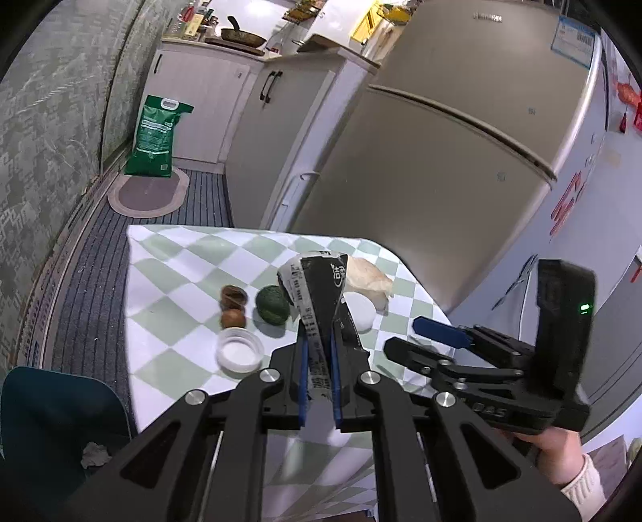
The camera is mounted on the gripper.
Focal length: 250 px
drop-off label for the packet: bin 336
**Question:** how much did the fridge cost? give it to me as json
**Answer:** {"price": null, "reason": "can't tell the price from the photo"}

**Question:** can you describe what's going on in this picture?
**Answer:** it's a kitchen seen from a gripper camera, with the gripper holding a black and white packet over a checked table that has a few small items on it. a hand holding another gripper comes in from the right. cabinets and a big fridge are in the background.

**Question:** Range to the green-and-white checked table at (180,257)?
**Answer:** 17.0 cm

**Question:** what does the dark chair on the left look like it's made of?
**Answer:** it looks like it's made of plastic.

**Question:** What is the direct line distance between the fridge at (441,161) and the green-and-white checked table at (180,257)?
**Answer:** 32.0 cm

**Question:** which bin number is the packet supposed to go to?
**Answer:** bin 336

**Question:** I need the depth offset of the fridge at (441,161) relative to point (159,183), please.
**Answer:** -69.4 cm

